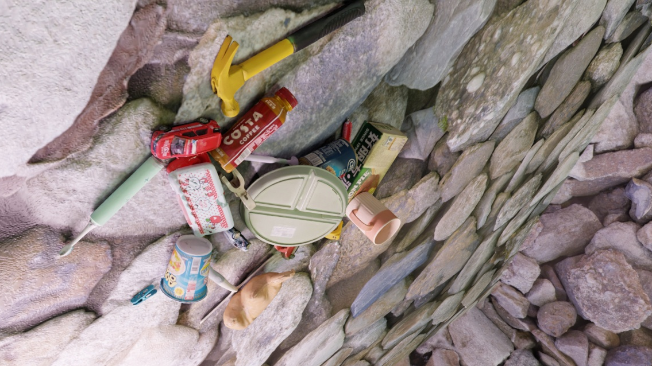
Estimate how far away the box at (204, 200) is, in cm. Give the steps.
Endpoints: (185, 157), (215, 233)
Actual span ~ 14.7 cm
Apparent span = sqrt((215 - 185)**2 + (233 - 157)**2) = 82 px
Focal length ~ 530 px
Distance = focal length * actual span / apparent span = 530 * 14.7 / 82 = 95.0 cm
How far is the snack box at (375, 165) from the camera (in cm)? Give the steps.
Endpoints: (393, 126), (348, 201)
Actual span ~ 20.6 cm
Apparent span = sqrt((393 - 348)**2 + (201 - 126)**2) = 87 px
Distance = focal length * actual span / apparent span = 530 * 20.6 / 87 = 125.5 cm
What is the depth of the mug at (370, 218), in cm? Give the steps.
Endpoints: (353, 197), (392, 237)
Actual span ~ 13.0 cm
Apparent span = sqrt((392 - 353)**2 + (237 - 197)**2) = 56 px
Distance = focal length * actual span / apparent span = 530 * 13.0 / 56 = 123.0 cm
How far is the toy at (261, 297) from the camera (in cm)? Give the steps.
Endpoints: (233, 329), (293, 270)
Actual span ~ 20.4 cm
Apparent span = sqrt((293 - 233)**2 + (329 - 270)**2) = 84 px
Distance = focal length * actual span / apparent span = 530 * 20.4 / 84 = 128.7 cm
